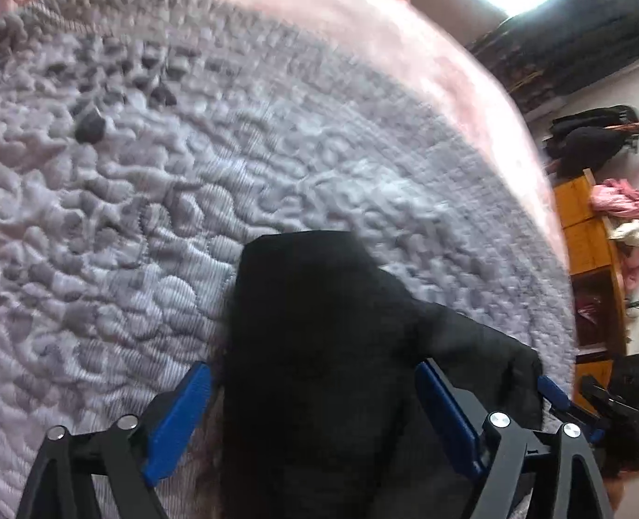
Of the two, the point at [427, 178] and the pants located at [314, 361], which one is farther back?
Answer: The point at [427, 178].
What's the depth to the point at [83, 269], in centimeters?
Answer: 11.7 centimetres.
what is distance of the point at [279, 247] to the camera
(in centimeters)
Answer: 16.3 centimetres.
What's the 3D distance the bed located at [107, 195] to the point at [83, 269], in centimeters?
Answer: 4.7 centimetres.
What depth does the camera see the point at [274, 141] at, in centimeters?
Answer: 20.3 centimetres.
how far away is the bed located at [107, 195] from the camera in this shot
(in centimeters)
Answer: 13.3 centimetres.
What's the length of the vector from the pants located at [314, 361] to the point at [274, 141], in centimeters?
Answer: 16.0 centimetres.
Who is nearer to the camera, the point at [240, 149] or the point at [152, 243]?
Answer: The point at [152, 243].
